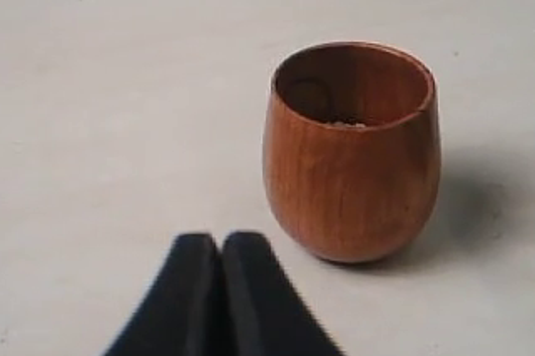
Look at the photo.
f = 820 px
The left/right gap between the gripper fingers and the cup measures 5.8 centimetres right.
